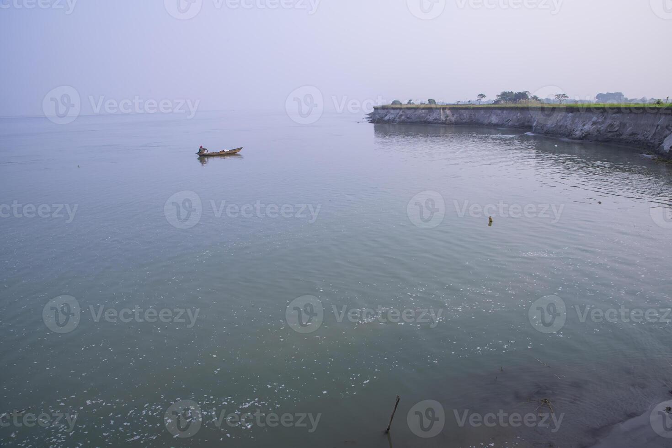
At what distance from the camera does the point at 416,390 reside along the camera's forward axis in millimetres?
11266

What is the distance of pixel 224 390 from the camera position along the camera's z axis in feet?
37.6

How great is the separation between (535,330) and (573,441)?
5.07 metres

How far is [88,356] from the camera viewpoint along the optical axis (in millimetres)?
13148

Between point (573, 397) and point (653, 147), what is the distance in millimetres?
56516

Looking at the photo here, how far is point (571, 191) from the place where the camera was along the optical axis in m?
34.0

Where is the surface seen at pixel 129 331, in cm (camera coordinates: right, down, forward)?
(-792, 413, 1453)

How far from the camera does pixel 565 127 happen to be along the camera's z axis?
7494 centimetres

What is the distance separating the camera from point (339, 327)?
1435 cm

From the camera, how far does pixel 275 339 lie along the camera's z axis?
1376 centimetres

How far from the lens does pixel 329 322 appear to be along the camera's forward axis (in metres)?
14.7

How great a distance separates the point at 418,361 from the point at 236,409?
584 cm

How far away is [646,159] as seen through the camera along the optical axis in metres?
47.4

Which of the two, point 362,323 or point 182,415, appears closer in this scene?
point 182,415

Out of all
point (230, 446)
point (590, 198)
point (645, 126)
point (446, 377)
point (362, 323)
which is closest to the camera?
point (230, 446)

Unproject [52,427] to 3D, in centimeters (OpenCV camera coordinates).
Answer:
(-774, 556, 1033)

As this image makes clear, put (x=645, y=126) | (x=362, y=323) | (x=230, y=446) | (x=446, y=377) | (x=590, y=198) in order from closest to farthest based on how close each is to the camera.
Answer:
1. (x=230, y=446)
2. (x=446, y=377)
3. (x=362, y=323)
4. (x=590, y=198)
5. (x=645, y=126)

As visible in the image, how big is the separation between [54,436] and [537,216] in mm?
28002

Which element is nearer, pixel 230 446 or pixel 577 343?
pixel 230 446

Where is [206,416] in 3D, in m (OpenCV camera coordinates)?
(-3.61, 5.37, 10.57)

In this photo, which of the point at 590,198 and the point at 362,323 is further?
the point at 590,198

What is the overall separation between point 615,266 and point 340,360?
14919mm

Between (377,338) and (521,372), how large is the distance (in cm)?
472
